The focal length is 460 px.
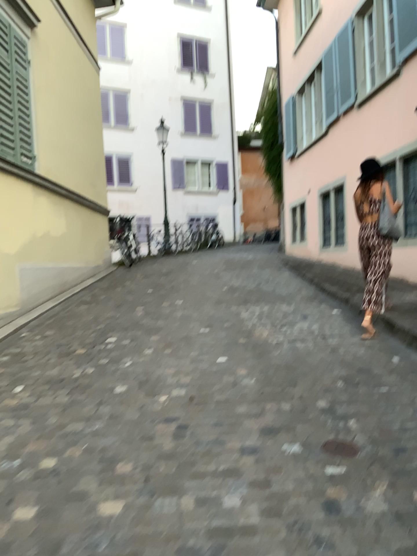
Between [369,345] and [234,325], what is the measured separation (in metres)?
1.39

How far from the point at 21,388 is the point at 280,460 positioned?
194cm

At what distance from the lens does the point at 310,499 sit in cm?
203

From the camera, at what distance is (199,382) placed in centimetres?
334

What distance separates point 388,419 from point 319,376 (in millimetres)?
740

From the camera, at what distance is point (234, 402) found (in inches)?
118

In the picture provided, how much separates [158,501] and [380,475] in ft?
3.41

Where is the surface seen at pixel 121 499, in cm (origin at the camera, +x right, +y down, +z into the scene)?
(-38, 100, 204)

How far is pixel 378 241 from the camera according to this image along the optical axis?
177 inches

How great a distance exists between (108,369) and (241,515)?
1950 mm

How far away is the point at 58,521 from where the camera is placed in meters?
1.90

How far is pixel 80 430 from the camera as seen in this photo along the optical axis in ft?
8.75

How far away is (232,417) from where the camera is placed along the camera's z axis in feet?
9.16

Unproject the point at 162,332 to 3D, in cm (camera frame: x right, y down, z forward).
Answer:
(-45, 61, 466)

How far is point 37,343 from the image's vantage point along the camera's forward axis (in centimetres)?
437

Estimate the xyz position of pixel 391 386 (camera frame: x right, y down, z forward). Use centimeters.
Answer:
(125, 78, 316)

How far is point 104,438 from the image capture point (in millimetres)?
2562
